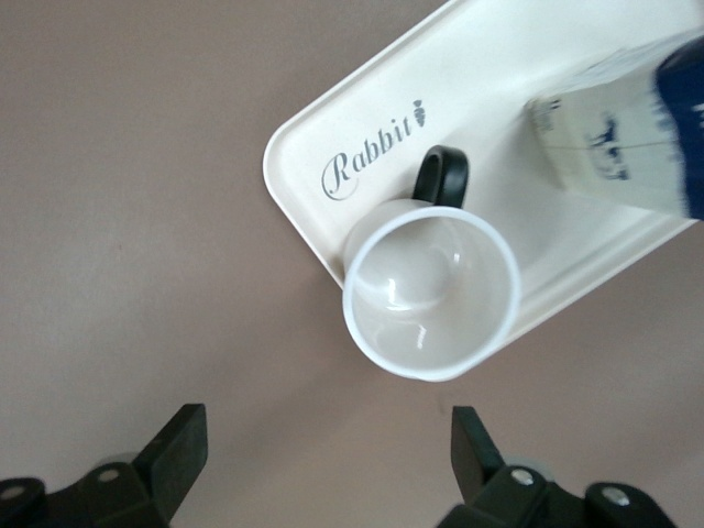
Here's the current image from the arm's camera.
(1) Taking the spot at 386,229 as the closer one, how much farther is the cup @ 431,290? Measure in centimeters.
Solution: 10.0
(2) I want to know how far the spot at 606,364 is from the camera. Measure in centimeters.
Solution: 34.6
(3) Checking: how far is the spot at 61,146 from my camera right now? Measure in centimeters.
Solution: 27.8
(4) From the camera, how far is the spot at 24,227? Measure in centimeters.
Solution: 29.1
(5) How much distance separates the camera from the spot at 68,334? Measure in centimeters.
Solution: 31.3
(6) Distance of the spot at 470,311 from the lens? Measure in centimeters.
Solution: 27.4
